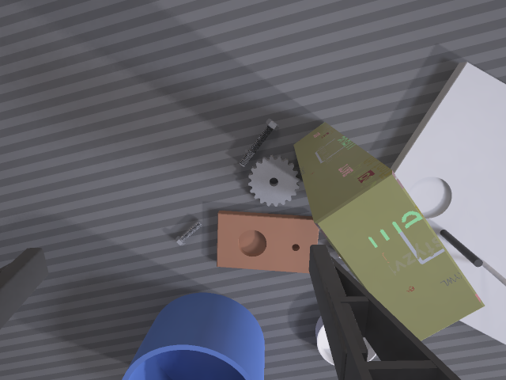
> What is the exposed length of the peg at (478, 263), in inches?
approx. 2.1 inches
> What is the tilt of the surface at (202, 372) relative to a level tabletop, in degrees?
approx. 0°
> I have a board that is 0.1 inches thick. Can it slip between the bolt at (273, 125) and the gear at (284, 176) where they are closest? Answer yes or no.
yes
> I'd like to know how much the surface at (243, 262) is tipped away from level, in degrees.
approx. 0°
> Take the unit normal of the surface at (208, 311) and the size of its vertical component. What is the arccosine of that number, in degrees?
approx. 89°
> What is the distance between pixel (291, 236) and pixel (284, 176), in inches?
approx. 2.0 inches
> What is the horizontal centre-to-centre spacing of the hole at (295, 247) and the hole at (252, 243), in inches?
approx. 1.4 inches
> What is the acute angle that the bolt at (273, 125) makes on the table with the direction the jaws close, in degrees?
approx. 52°
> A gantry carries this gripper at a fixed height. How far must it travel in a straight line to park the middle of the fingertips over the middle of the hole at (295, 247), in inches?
approx. 3.5 inches
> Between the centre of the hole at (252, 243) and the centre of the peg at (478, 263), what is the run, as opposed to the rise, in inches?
approx. 6.0 inches
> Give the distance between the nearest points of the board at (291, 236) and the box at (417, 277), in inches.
approx. 0.7 inches
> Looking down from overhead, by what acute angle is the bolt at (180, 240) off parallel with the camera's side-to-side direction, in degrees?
approx. 43°
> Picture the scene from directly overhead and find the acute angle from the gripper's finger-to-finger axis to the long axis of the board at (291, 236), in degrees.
approx. 3°
